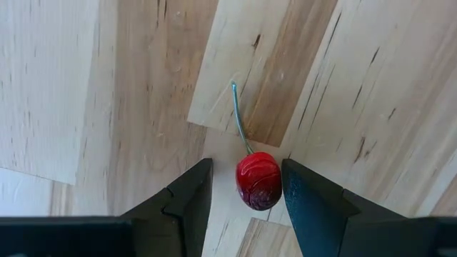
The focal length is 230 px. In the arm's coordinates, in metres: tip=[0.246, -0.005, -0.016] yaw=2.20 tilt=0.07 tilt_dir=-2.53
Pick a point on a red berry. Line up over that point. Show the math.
Red berry: pixel (258, 180)
Where the gripper would land: (251, 170)
Error right in the image: about 0.003 m
Error up in the image: about 0.000 m
Image right, in the arm's axes = (cos(yaw), sin(yaw)) = (cos(2.20), sin(2.20)) = (-0.589, 0.808)
Image up, in the arm's axes = (-sin(yaw), cos(yaw)) = (-0.808, -0.589)
Move = error right * image right + error up * image up = 0.003 * (-0.589, 0.808) + 0.000 * (-0.808, -0.589) = (-0.002, 0.002) m
Target = tip + move = (0.246, -0.005) + (-0.002, 0.002) = (0.244, -0.003) m
Distance to move = sqrt((-0.002)^2 + 0.002^2) = 0.003 m
Lined up before moving (within 0.02 m)? 0.003 < 0.02, so yes
